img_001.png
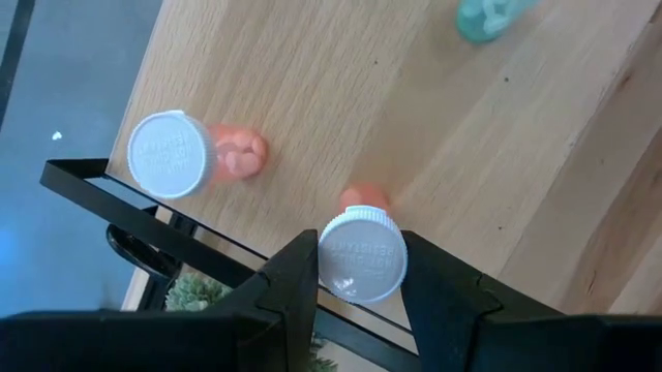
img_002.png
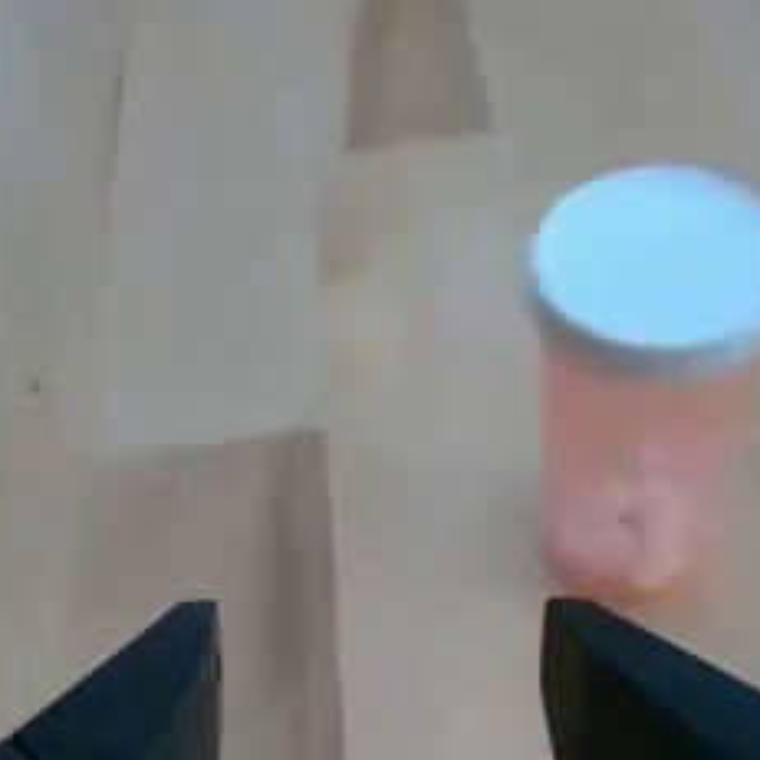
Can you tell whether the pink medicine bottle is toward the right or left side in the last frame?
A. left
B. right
B.
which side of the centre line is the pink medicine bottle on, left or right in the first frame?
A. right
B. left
B.
